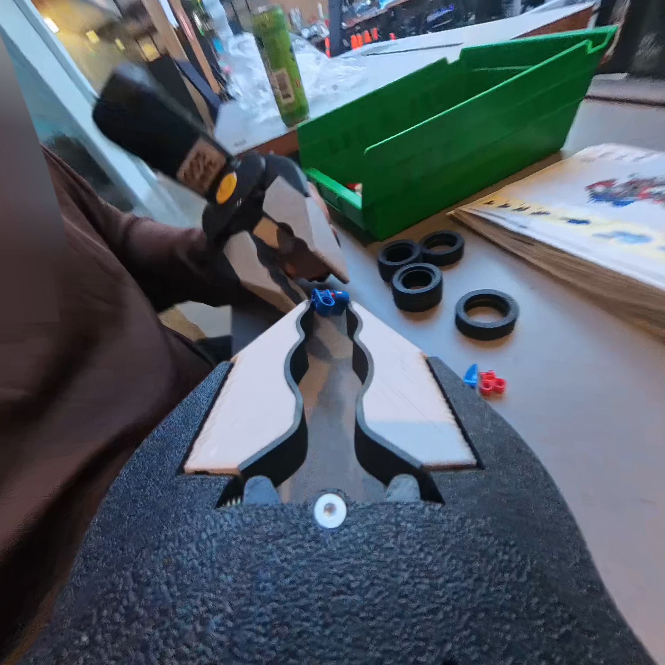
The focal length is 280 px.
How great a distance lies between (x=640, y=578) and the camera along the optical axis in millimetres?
118

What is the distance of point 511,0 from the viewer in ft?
7.36

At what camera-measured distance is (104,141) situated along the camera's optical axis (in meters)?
3.41

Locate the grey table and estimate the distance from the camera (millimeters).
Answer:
(557, 432), 160 millimeters

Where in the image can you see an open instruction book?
(575,223)

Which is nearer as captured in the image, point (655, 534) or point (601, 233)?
point (655, 534)

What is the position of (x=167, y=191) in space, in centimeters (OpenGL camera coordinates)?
(-220.6, 188.2, -372.8)

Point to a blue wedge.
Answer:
(470, 374)

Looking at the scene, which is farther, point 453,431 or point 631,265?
point 631,265

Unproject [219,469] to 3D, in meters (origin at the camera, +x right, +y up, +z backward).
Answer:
(-0.025, -0.031, -0.062)

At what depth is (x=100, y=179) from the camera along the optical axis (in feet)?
11.71

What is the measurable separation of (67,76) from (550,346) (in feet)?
16.64

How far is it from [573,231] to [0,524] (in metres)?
0.39

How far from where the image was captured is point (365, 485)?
0.17 meters

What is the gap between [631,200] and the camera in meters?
0.22

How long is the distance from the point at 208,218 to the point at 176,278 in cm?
13.6

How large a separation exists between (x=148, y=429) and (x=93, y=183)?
482.3cm

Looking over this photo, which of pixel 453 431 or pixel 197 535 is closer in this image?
pixel 197 535

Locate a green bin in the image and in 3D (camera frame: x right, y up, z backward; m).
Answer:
(450, 144), at (0.118, 0.189, -0.280)

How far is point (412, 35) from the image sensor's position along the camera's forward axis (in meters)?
2.79

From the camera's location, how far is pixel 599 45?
0.892 feet
